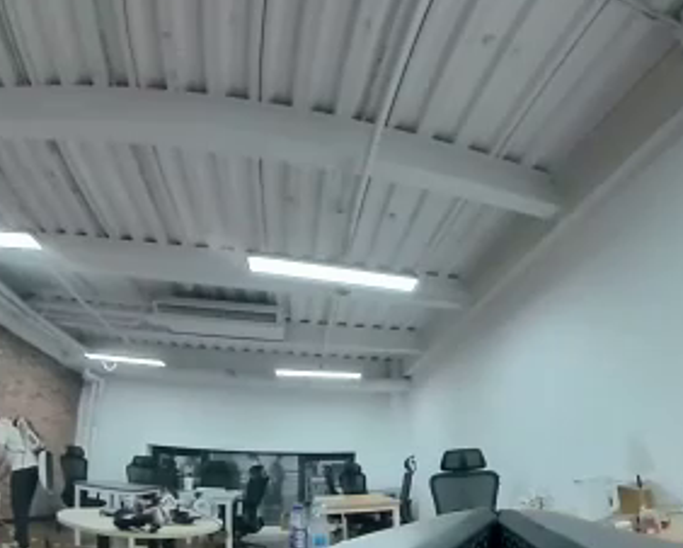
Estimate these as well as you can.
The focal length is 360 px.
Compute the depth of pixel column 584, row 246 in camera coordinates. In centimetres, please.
214.2 cm

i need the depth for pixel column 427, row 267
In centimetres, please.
386.6 cm

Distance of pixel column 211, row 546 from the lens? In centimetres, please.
428.9 cm

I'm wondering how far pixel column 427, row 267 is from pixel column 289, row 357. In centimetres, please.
277.8 cm

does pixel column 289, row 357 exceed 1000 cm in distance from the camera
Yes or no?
no

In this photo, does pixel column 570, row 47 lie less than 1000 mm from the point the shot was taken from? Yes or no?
no

